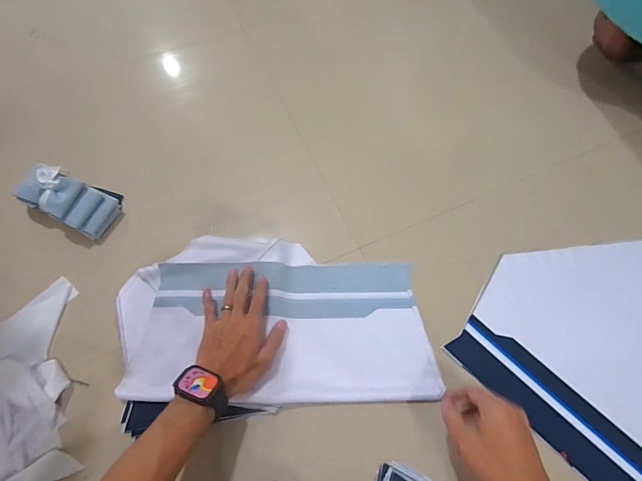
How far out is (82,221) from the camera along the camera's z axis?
60.8 centimetres

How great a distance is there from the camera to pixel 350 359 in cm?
54.5

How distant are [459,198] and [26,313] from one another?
0.90 m

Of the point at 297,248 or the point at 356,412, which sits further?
the point at 297,248

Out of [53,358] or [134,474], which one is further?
[53,358]

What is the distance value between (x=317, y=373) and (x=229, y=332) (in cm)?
13.7

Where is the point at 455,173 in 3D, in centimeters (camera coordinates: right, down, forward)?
(34.5, -17.4, 97.3)

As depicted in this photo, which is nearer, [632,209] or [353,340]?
[353,340]

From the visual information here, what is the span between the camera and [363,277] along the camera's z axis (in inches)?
23.68

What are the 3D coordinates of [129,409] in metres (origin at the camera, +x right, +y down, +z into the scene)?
(-0.262, 0.231, 0.517)

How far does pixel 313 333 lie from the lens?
552 mm

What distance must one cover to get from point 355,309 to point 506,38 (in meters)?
0.79

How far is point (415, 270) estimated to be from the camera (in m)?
0.97

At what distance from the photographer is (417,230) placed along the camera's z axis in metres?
0.97

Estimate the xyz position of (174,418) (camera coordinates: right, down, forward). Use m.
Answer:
(-0.162, 0.196, 0.417)

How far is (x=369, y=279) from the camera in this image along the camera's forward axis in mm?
600

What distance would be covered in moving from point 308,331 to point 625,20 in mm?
683

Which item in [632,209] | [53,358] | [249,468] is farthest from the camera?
[632,209]

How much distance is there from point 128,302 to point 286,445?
1.032 ft

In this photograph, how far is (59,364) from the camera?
54.1 cm

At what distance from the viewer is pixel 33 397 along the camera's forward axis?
19.68 inches

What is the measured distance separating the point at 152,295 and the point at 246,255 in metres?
0.15

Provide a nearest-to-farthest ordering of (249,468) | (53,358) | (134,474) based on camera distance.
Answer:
(134,474) < (249,468) < (53,358)
